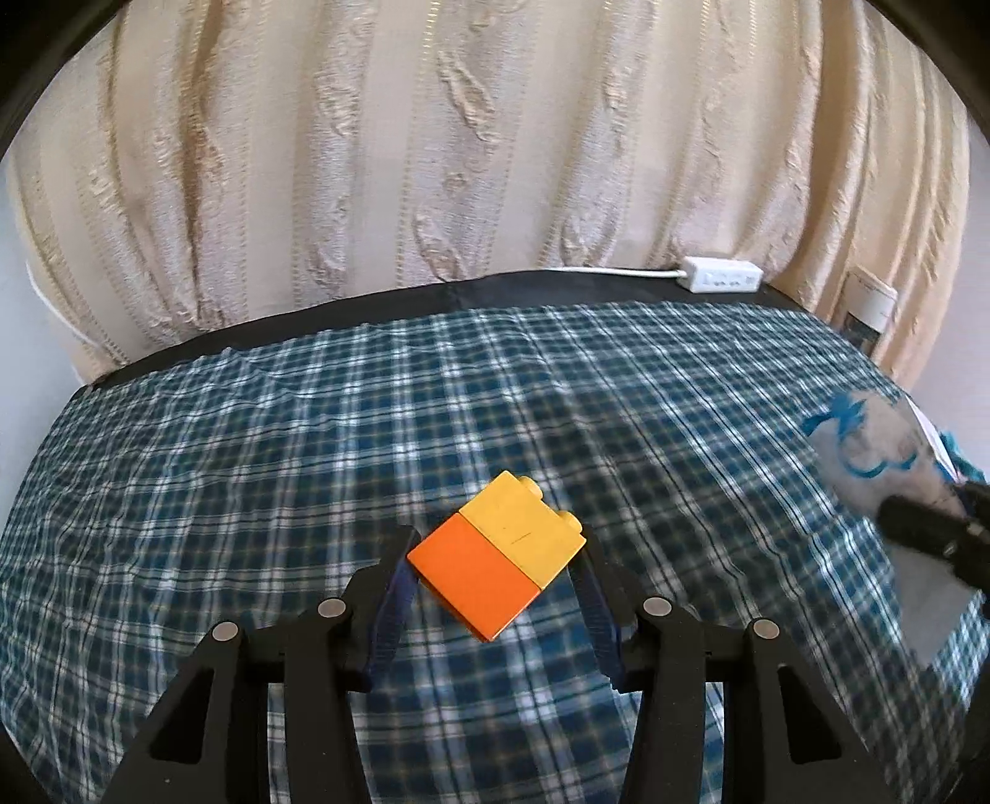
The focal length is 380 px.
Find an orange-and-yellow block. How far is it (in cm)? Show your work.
Pixel: (500, 551)
Edges: (459, 509), (539, 591)
Span in the image = √((539 − 459)² + (591 − 509)²) = 115 px
Real span ≈ 3.1 cm
Distance from the camera = focal length × real span / span in the image = 380 × 3.1 / 115 = 10.2 cm
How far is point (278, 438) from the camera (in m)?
0.23
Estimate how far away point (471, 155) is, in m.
0.31
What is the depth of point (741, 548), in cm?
17.6
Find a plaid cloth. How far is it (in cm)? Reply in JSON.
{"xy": [208, 490], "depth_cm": 19.8}
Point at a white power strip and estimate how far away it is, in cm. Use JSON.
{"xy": [706, 274], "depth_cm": 44.5}
